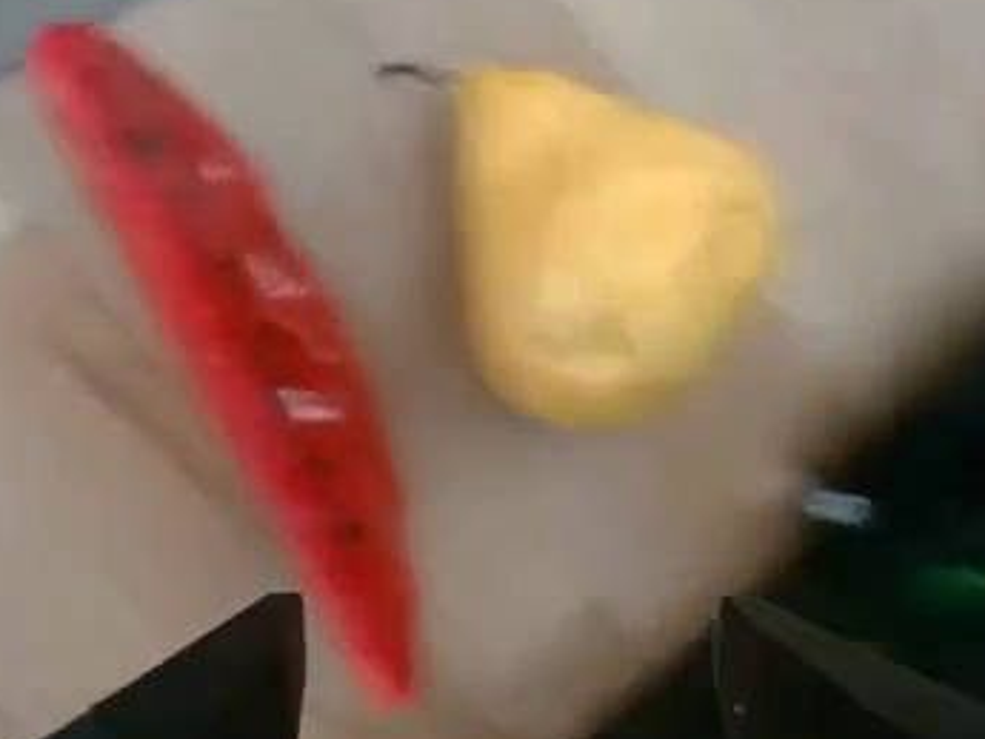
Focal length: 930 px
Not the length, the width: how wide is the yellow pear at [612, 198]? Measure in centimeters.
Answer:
6.6
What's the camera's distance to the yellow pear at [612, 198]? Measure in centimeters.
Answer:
18.9
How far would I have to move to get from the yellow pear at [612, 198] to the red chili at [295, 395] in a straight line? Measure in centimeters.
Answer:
7.6
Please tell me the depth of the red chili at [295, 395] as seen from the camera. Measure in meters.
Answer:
0.189
